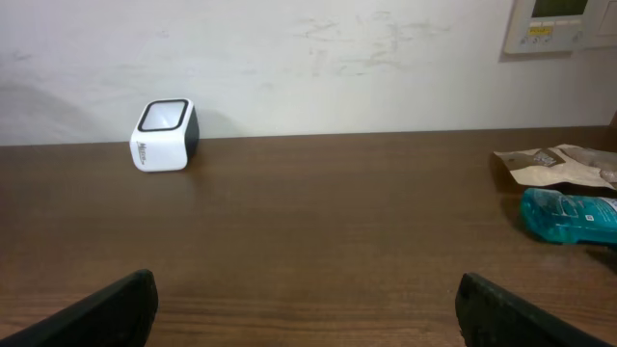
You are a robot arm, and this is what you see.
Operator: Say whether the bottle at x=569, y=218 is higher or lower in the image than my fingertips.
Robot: higher
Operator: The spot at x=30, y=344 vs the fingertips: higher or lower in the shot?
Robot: lower
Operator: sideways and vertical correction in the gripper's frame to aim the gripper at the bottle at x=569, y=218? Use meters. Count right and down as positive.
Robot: (+0.27, +0.11)
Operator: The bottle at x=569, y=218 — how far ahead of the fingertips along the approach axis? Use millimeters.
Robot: 203
